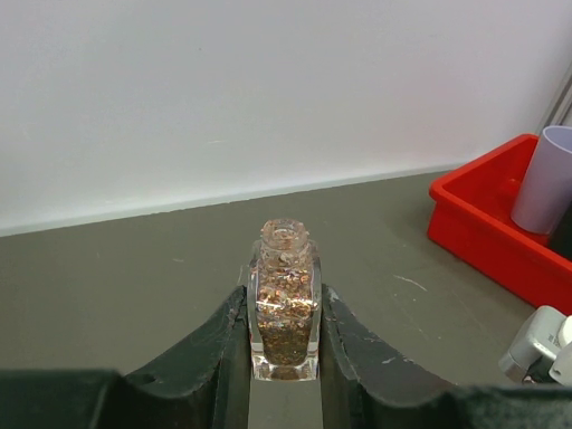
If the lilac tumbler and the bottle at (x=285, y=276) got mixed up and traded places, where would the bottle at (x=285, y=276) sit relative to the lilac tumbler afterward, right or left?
right
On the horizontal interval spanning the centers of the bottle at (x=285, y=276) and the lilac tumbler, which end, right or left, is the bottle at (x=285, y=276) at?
left
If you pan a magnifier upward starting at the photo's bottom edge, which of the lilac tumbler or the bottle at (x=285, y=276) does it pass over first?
the bottle
